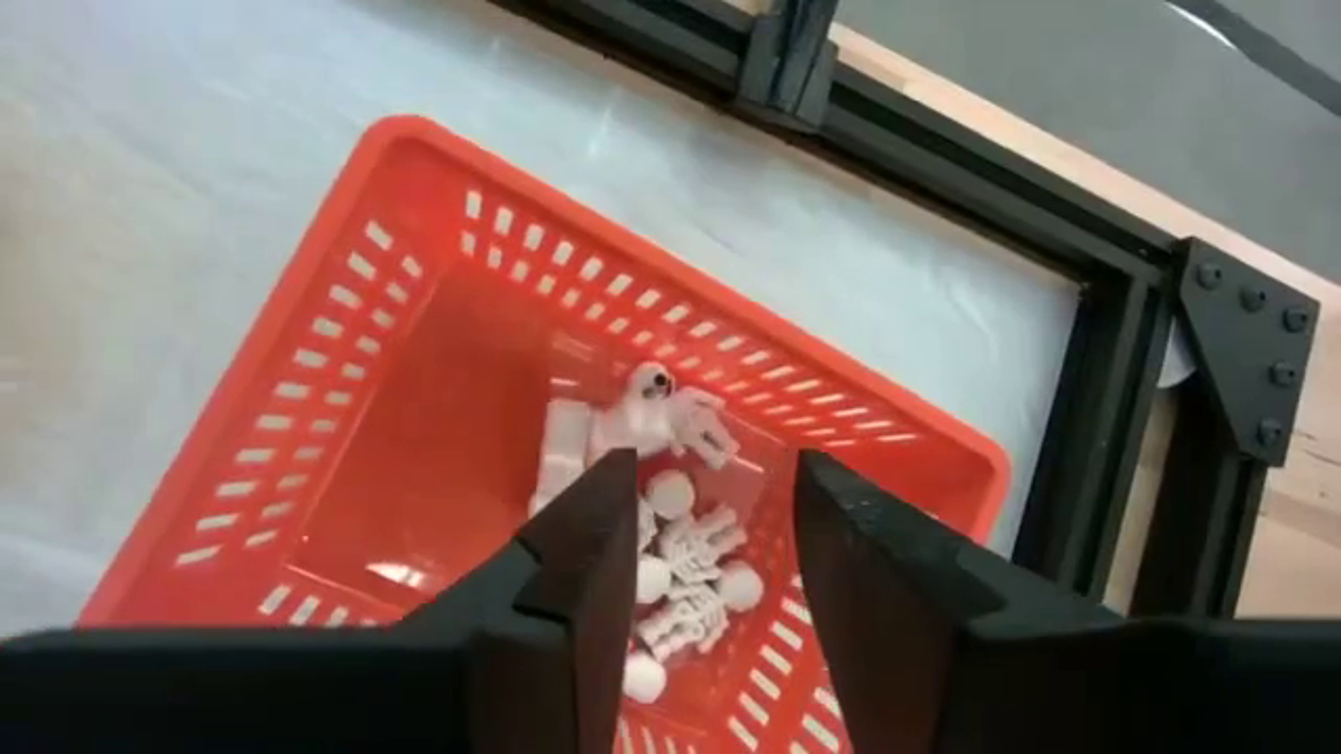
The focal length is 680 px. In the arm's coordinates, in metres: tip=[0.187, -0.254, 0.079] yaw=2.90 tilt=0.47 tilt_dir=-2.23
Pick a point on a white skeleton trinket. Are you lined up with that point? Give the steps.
White skeleton trinket: pixel (667, 411)
Going straight down, the gripper lands at: (653, 465)
Error right in the image ≈ 0.003 m
Error up in the image ≈ 0.014 m
Image right, in the arm's axes = (cos(yaw), sin(yaw)) = (cos(2.90), sin(2.90)) = (-0.971, 0.239)
Image up, in the arm's axes = (-sin(yaw), cos(yaw)) = (-0.239, -0.971)
Move = error right * image right + error up * image up = 0.003 * (-0.971, 0.239) + 0.014 * (-0.239, -0.971) = (-0.006, -0.013) m
Goal = tip + move = (0.187, -0.254) + (-0.006, -0.013) = (0.181, -0.267) m
Distance to move = sqrt((-0.006)^2 + (-0.013)^2) = 0.014 m
Lined up (within 0.02 m)? 0.014 < 0.02, so yes
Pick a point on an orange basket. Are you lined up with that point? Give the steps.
Orange basket: pixel (420, 398)
Going straight down, the gripper lands at: (653, 465)
Error right in the image ≈ -0.059 m
Error up in the image ≈ 0.016 m
Image right, in the arm's axes = (cos(yaw), sin(yaw)) = (cos(2.90), sin(2.90)) = (-0.971, 0.239)
Image up, in the arm's axes = (-sin(yaw), cos(yaw)) = (-0.239, -0.971)
Move = error right * image right + error up * image up = -0.059 * (-0.971, 0.239) + 0.016 * (-0.239, -0.971) = (0.053, -0.030) m
Goal = tip + move = (0.187, -0.254) + (0.053, -0.030) = (0.240, -0.284) m
Distance to move = sqrt(0.053^2 + (-0.030)^2) = 0.061 m
Lined up (within 0.02 m)? 0.061 >= 0.02, so no
